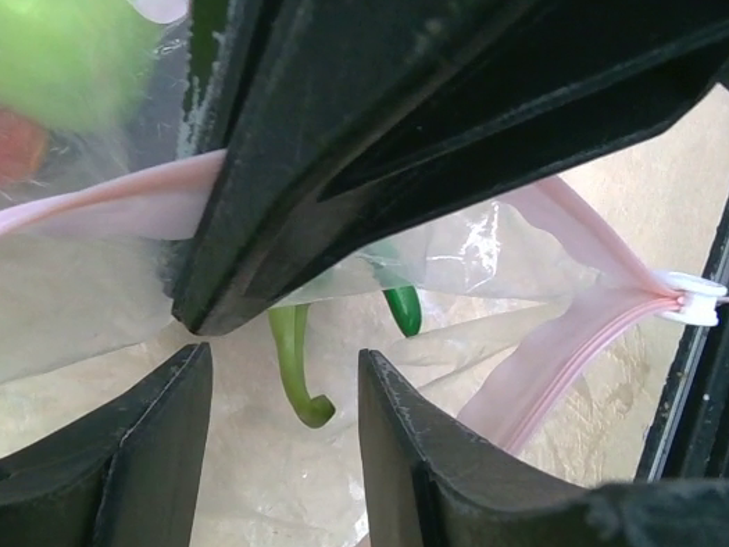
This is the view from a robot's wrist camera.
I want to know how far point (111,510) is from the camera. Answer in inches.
~2.9 in.
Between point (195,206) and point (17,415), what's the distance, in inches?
~6.9 in.
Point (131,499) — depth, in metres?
~0.082 m.
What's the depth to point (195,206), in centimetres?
~7.8 cm.
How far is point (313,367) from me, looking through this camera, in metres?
~0.248 m.
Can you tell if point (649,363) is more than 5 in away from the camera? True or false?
True.
